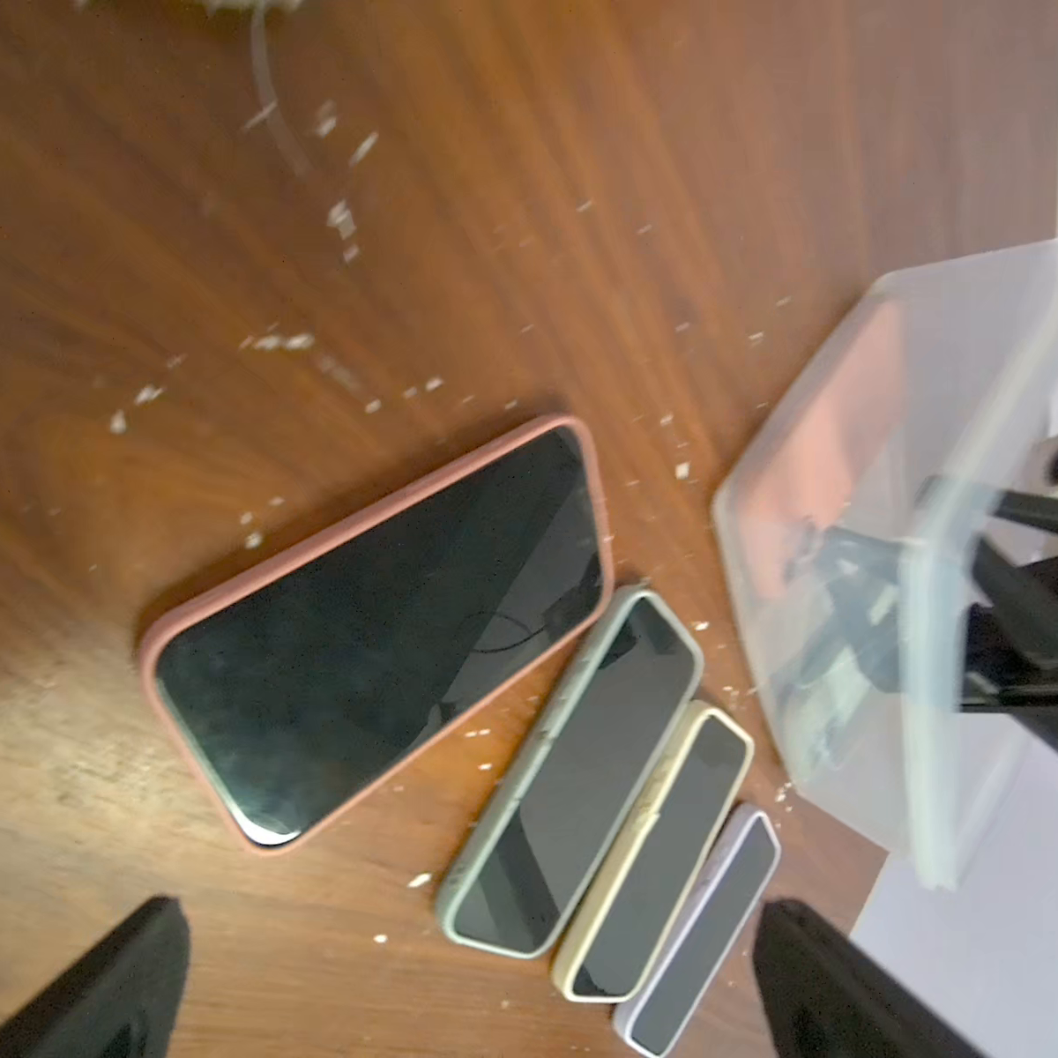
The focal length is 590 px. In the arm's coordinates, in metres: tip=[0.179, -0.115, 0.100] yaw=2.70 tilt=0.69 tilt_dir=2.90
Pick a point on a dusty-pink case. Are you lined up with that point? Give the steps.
Dusty-pink case: at (376, 631)
Where the gripper would land, going straight down: (266, 681)
Error right in the picture ≈ 0.032 m
Error up in the picture ≈ 0.004 m
Picture right, in the arm's axes = (cos(yaw), sin(yaw)) = (cos(2.70), sin(2.70)) = (-0.904, 0.427)
Picture up, in the arm's axes = (-sin(yaw), cos(yaw)) = (-0.427, -0.904)
Move = error right * picture right + error up * picture up = 0.032 * (-0.904, 0.427) + 0.004 * (-0.427, -0.904) = (-0.031, 0.010) m
Target = tip + move = (0.179, -0.115) + (-0.031, 0.010) = (0.148, -0.105) m
Length of the move = sqrt((-0.031)^2 + 0.010^2) = 0.033 m
Lined up (within 0.02 m)? 0.033 >= 0.02, so no
